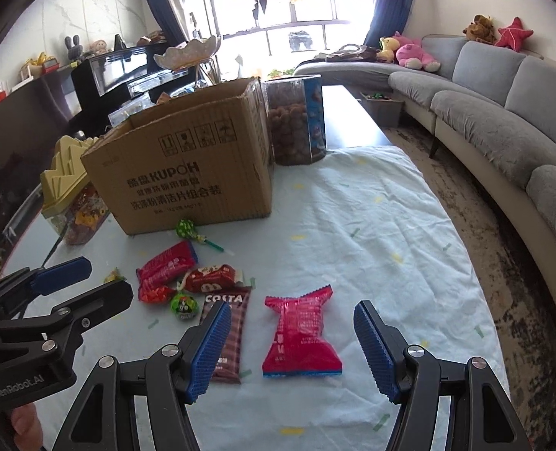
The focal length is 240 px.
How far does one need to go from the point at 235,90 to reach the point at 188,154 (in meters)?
0.150

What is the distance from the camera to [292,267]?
0.745 feet

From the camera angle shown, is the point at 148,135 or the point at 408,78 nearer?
the point at 148,135

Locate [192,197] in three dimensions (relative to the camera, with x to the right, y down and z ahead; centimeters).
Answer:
(-10.1, -3.4, 26.4)

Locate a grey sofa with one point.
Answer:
(519, 129)

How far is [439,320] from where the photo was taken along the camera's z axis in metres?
0.154

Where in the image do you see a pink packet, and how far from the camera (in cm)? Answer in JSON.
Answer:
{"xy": [302, 339], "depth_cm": 14.7}

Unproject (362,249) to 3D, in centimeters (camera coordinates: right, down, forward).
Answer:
(8.5, 2.4, 22.7)

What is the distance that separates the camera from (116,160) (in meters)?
0.222

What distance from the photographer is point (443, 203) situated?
80.9 cm

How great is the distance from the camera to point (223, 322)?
0.104m

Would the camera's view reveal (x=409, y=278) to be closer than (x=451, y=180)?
Yes

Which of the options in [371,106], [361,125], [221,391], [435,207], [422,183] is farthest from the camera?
[371,106]

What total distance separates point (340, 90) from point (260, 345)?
37.56 inches

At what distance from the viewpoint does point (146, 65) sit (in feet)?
5.858

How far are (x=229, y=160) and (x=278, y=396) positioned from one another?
0.216 m

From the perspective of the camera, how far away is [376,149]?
371mm

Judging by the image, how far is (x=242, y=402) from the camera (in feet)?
0.453

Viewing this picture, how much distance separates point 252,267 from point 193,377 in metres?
0.171
